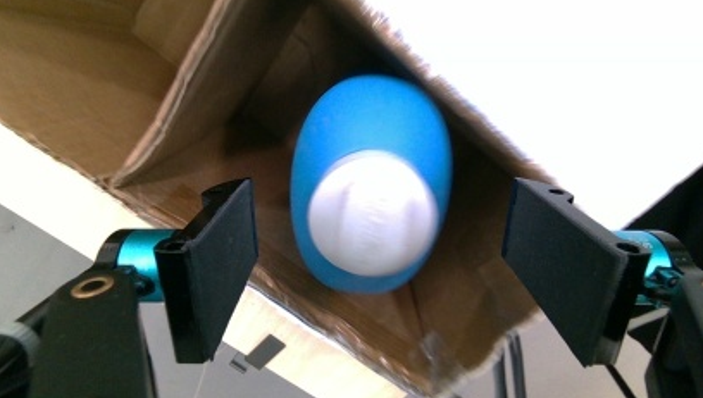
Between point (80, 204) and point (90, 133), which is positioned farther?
point (80, 204)

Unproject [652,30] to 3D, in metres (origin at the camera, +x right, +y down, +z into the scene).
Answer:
(0.206, -0.116, 0.256)

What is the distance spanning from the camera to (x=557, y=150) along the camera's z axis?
0.286 metres

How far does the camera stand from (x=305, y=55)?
0.872ft

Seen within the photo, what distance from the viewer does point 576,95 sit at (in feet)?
0.893

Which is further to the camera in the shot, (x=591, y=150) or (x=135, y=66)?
(x=591, y=150)

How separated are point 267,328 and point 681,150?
38.0 cm

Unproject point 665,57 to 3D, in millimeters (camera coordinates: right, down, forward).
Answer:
(221, -99, 262)

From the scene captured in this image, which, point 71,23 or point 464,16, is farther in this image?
point 464,16

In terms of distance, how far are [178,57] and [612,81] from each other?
31.1cm

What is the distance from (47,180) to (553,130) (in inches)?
16.06

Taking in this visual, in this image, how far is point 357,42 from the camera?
0.261 m

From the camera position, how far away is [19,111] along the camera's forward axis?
0.410 ft

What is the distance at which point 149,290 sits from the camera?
0.250ft

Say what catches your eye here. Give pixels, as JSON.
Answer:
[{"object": "blue bottle", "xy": [371, 181]}]

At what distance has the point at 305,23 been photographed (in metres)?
0.258

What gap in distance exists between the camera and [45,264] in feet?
1.204

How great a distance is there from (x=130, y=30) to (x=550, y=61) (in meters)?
0.295
